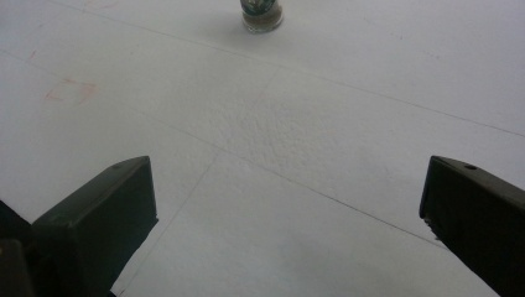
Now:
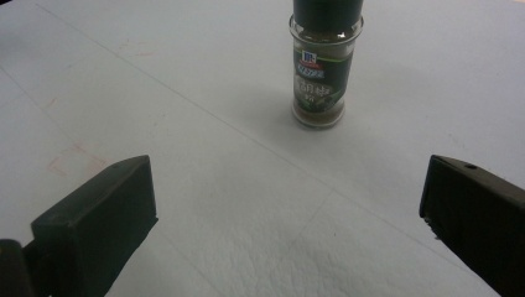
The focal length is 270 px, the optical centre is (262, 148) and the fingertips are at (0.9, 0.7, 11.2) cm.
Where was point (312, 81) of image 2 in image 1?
out of view
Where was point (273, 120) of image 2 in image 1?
[229, 32]
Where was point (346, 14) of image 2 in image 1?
out of view
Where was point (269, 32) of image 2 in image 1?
out of view
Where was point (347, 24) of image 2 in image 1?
out of view
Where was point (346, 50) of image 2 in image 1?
out of view
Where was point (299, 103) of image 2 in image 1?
[245, 9]
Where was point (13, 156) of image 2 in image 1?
[10, 98]
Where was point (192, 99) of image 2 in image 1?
[159, 30]
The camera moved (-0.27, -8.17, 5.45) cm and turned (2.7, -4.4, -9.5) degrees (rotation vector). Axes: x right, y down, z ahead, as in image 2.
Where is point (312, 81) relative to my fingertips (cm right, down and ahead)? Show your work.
In image 1: out of view, so can't triangulate
Depth: about 17.1 cm
Right of the camera = (x - centre x) * depth / focal length = (312 - 262) * 17.1 / 270 = 3.2 cm
Down from the camera = (y - centre y) * depth / focal length = (81 - 148) * 17.1 / 270 = -4.2 cm
Offset = (right, down, depth) - fingertips = (3.2, -4.2, 17.1) - (0.9, 0.7, 11.2) = (2.3, -4.9, 5.9) cm
Between the fingers? no
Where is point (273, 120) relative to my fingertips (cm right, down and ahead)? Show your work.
In image 1: (229, 32)
Lens distortion: small
Corrected for the turn = (229, 32) rotated by (-2.7, 4.4, 9.5) degrees = (268, 45)
Disparity in y = 45 - 120 = -75 px
Pixels from centre = 45 - 148 = -103 px
Depth = (focal length * move down - pixels from centre * move ahead) / disparity = (270 * (-8.17) - (-103) * 5.45) / (-75) = (-2205.9 - (-561.35)) / (-75) = -1644.55 / (-75) = 21.9 cm
Right of the camera = (x - centre x) * depth / focal length = (273 - 262) * 21.9 / 270 = 0.9 cm
Down from the camera = (y - centre y) * depth / focal length = (120 - 148) * 21.9 / 270 = -2.3 cm
Offset = (right, down, depth) - fingertips = (0.9, -2.3, 21.9) - (0.9, 0.7, 11.2) = (0.0, -3.0, 10.7) cm
Between the fingers? no
